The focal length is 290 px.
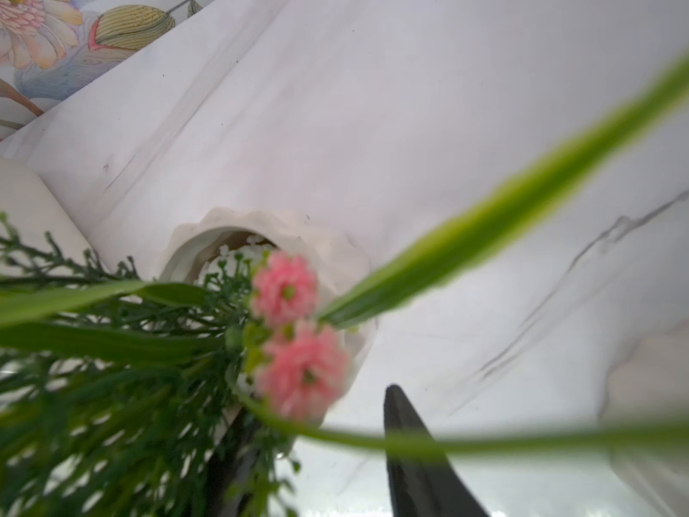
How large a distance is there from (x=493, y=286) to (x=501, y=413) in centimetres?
5.8

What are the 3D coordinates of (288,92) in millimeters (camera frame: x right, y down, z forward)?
(-37, -100, 180)

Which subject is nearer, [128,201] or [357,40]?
[357,40]

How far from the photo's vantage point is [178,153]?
0.657 ft

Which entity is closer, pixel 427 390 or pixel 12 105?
pixel 427 390

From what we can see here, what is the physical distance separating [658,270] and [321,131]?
0.569 feet

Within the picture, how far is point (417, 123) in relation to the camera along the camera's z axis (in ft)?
0.532

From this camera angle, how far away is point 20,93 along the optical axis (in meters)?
0.229

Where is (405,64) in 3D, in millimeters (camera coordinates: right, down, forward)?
(33, -103, 164)

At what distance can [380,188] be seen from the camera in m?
0.167

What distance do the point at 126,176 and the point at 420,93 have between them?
0.221 m

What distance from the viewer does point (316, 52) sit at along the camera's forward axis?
0.176 metres

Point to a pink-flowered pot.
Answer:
(266, 242)

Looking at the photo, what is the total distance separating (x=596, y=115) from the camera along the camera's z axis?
14.4 cm

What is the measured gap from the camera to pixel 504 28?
0.499ft

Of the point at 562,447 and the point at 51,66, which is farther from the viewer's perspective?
the point at 51,66

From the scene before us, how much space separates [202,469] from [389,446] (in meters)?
0.052

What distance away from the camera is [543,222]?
0.148 metres
